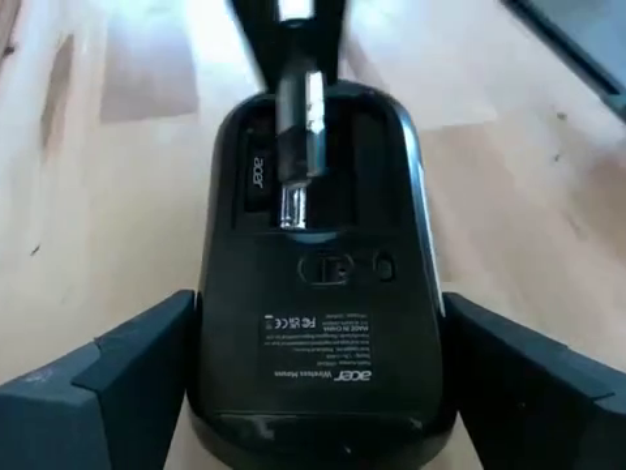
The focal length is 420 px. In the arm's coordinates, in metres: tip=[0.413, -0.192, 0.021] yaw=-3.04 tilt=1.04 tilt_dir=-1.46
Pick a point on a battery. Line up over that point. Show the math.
Battery: at (299, 141)
Spot straight below the gripper: (317, 313)
Gap right in the image ≈ -0.004 m
Gap up in the image ≈ 0.031 m
Image right, in the arm's axes = (cos(yaw), sin(yaw)) = (cos(-3.04), sin(-3.04)) = (-0.995, -0.101)
Image up, in the arm's axes = (-sin(yaw), cos(yaw)) = (0.101, -0.995)
Move = gap right * image right + gap up * image up = -0.004 * (-0.995, -0.101) + 0.031 * (0.101, -0.995) = (0.007, -0.030) m
Target = tip + move = (0.413, -0.192) + (0.007, -0.030) = (0.420, -0.222) m
Distance to move = sqrt(0.007^2 + (-0.030)^2) = 0.031 m
Lined up to begin with (within 0.02 m)? 0.031 >= 0.02, so no
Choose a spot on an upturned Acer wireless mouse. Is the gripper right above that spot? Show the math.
Upturned Acer wireless mouse: at (312, 313)
Spot straight below the gripper: (317, 313)
Gap right in the image ≈ -0.002 m
Gap up in the image ≈ -0.010 m
Image right, in the arm's axes = (cos(yaw), sin(yaw)) = (cos(-3.04), sin(-3.04)) = (-0.995, -0.101)
Image up, in the arm's axes = (-sin(yaw), cos(yaw)) = (0.101, -0.995)
Move = gap right * image right + gap up * image up = -0.002 * (-0.995, -0.101) + (-0.010) * (0.101, -0.995) = (0.001, 0.010) m
Target = tip + move = (0.413, -0.192) + (0.001, 0.010) = (0.414, -0.182) m
Distance to move = sqrt(0.001^2 + 0.010^2) = 0.010 m
Lined up (within 0.02 m)? 0.010 < 0.02, so yes
